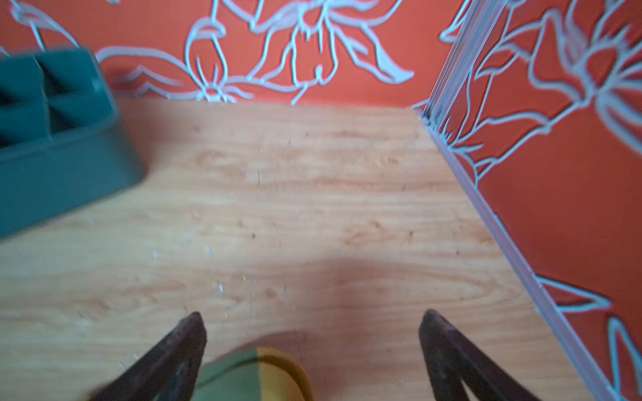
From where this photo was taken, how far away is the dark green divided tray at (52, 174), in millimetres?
214 millimetres
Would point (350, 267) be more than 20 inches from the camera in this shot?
No
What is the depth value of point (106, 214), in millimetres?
251 millimetres
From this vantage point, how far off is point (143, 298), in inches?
7.9 inches
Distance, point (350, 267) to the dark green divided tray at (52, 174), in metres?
0.302 metres
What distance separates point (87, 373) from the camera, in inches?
6.5 inches
